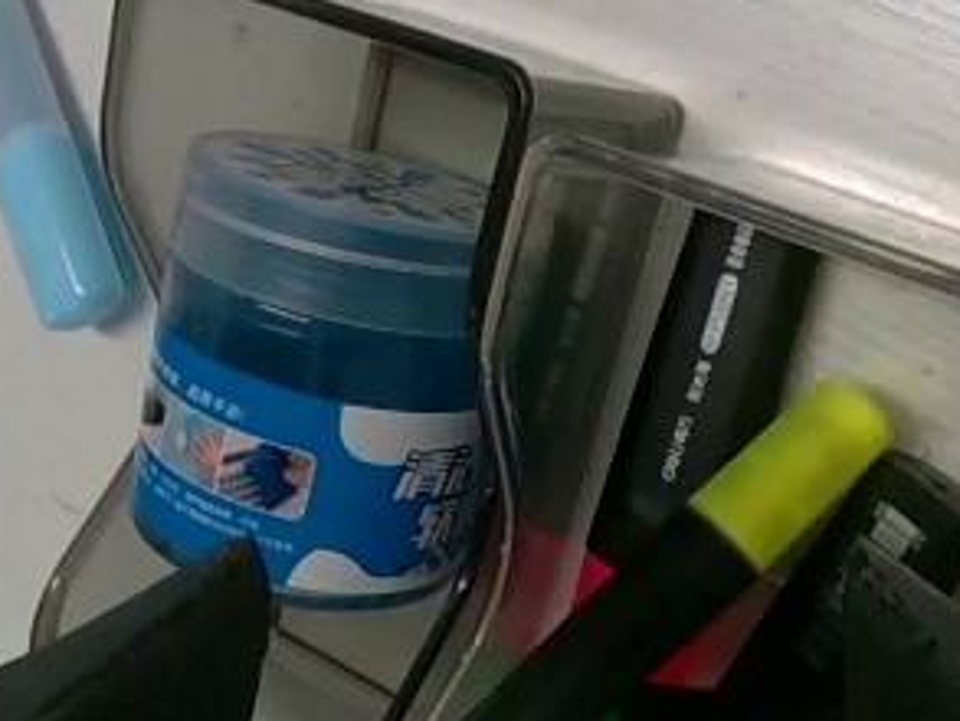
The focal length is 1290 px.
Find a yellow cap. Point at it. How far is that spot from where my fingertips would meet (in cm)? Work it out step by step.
Where the fingertips would meet: pixel (552, 572), depth ≈ 14.9 cm
Yellow cap: pixel (807, 460), depth ≈ 20.9 cm
Ahead = object depth - fingertip depth = 20.9 - 14.9 = 6.0 cm
Right of the fingertips ≈ 3.9 cm
Down from the fingertips ≈ -1.1 cm
Distance = √(ahead² + right² + down²) = √(6.0² + 3.9² + (-1.1)²) = 7.2 cm
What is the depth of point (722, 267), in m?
0.22
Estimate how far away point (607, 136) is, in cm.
20.4
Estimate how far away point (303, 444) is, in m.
0.21
